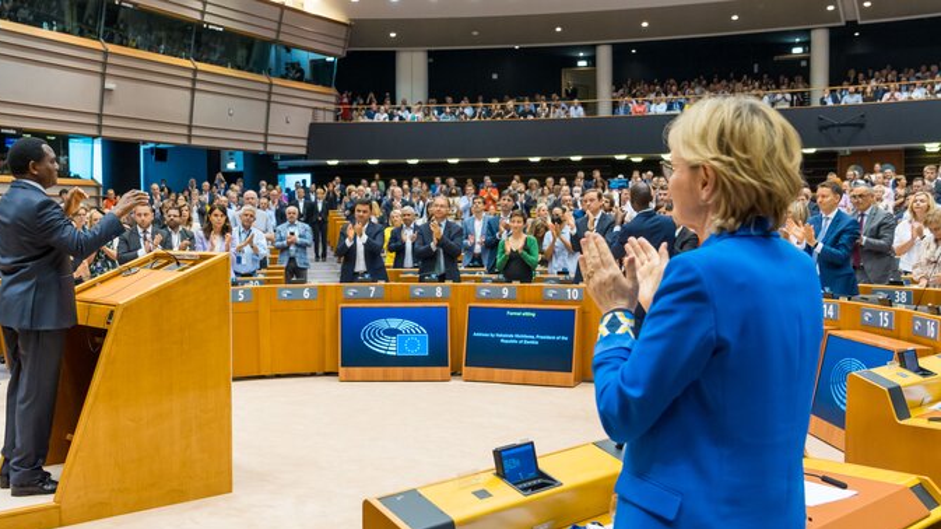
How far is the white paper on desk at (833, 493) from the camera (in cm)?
287.3
